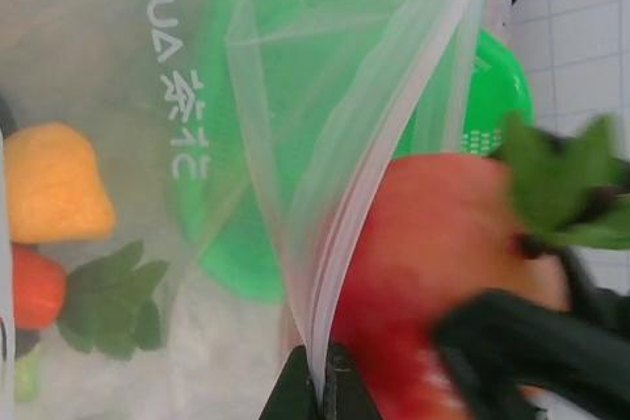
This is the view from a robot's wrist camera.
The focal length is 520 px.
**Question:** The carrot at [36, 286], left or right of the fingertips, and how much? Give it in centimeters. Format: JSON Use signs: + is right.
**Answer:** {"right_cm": -15.5}

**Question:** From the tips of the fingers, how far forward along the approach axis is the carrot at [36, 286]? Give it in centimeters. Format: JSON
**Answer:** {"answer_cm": 15.8}

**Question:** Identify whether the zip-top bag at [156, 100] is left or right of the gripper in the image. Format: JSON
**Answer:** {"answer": "left"}

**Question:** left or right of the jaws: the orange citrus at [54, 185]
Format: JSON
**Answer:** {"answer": "left"}

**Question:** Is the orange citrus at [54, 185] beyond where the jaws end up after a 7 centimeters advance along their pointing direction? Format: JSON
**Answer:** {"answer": true}

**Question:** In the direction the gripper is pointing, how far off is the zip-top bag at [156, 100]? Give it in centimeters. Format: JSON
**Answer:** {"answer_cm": 27.3}

